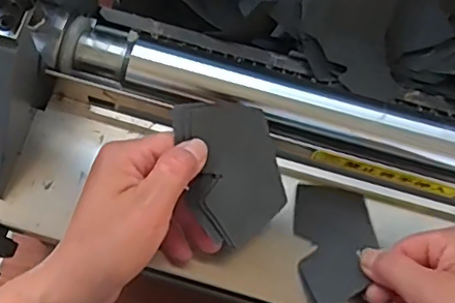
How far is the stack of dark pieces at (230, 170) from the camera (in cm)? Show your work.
Opposite edges: (229, 103), (229, 248)
Actual size ≈ 9.2 cm
Apparent size = 248 - 103 = 145 px
Focal length ≈ 590 px
Distance = focal length * actual size / apparent size = 590 * 9.2 / 145 = 37.4 cm
